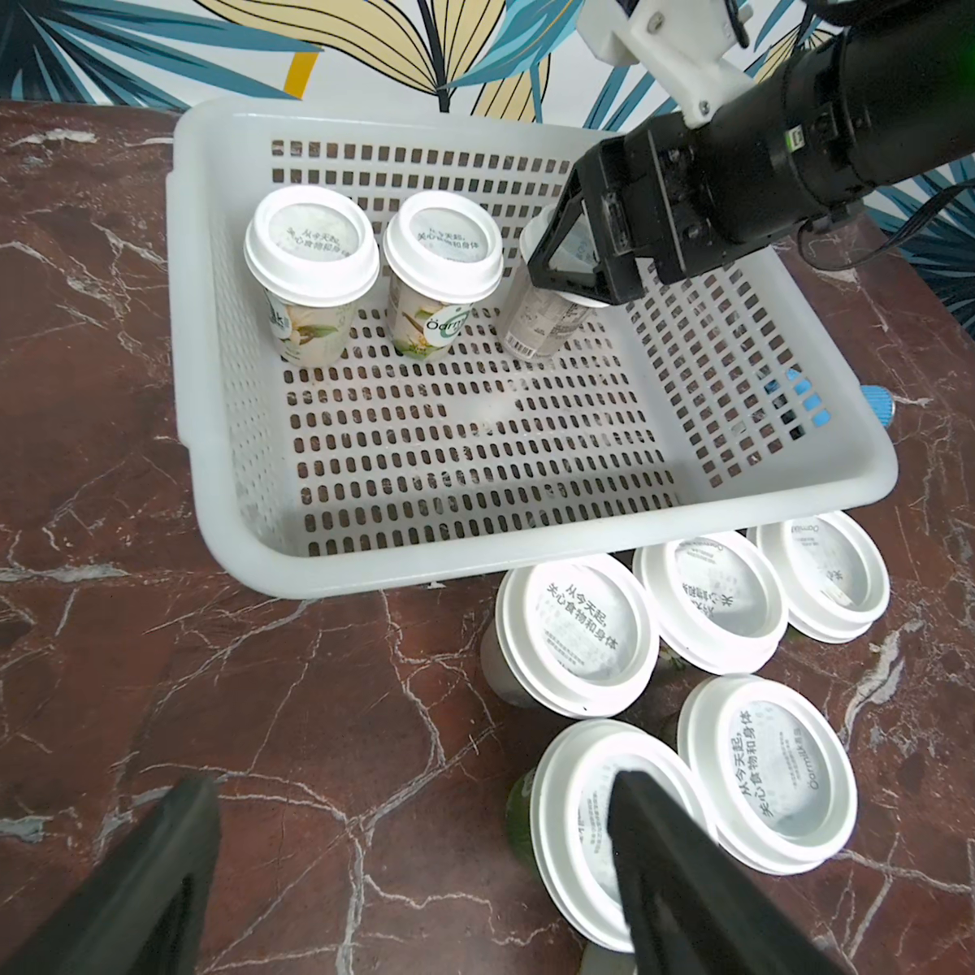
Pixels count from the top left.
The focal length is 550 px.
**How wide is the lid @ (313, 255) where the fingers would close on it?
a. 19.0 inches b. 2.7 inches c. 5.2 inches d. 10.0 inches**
b

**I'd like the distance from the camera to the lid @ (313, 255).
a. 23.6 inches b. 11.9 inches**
b

